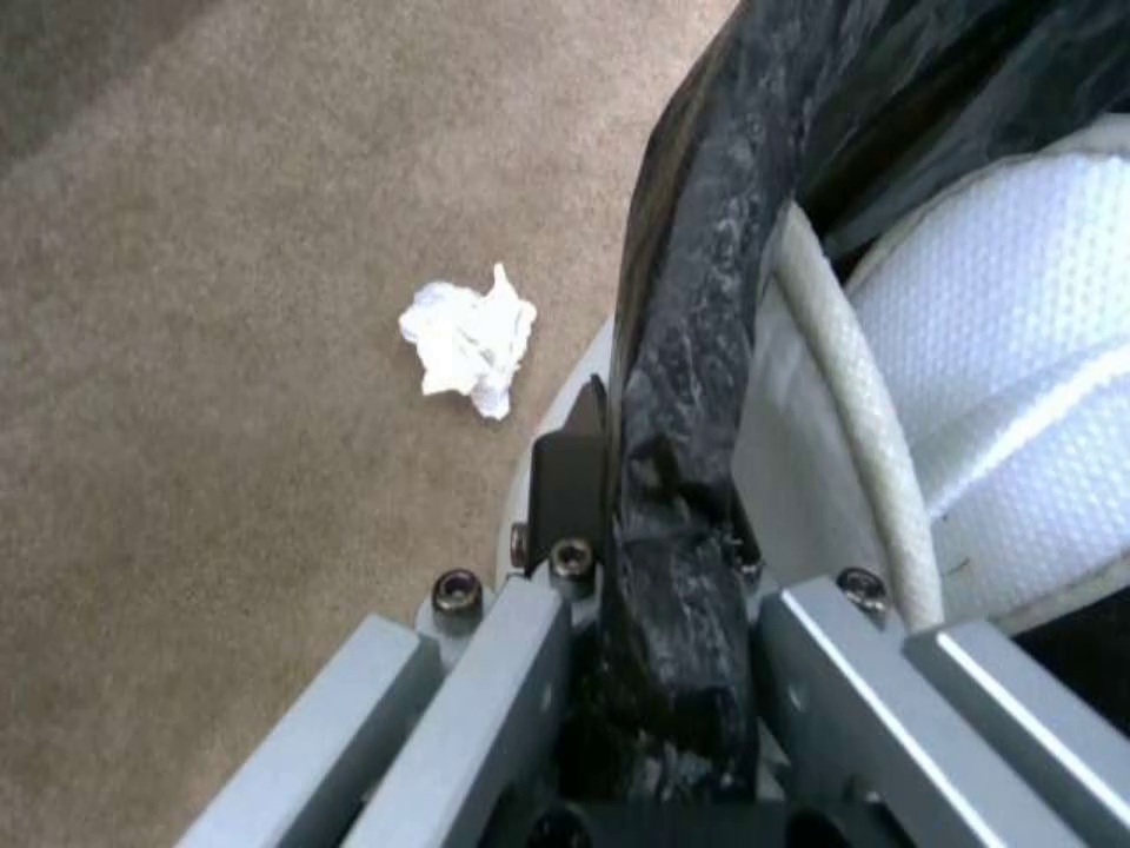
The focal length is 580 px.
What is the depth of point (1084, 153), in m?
0.147
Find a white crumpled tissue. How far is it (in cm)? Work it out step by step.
Position in the image: (469, 339)
Edges: (400, 314), (526, 350)
Apparent size = √((526 - 400)² + (350 - 314)²) = 131 px
True size ≈ 9.6 cm
Depth = focal length × true size / apparent size = 580 × 9.6 / 131 = 42.5 cm
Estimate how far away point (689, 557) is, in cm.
8.0
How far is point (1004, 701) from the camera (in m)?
0.069
